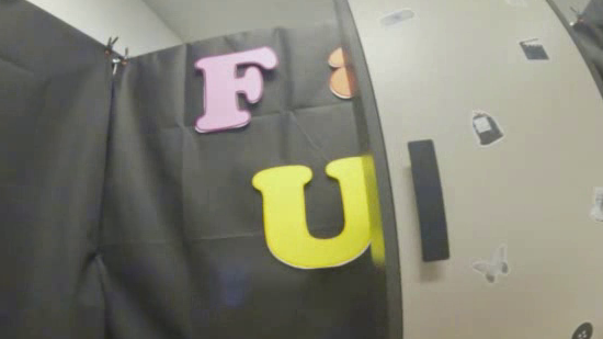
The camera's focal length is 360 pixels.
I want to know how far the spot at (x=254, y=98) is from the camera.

Roughly 44.0 in.

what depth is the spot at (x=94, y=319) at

Roughly 33.3 in.

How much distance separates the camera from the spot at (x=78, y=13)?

Roughly 57.2 in.

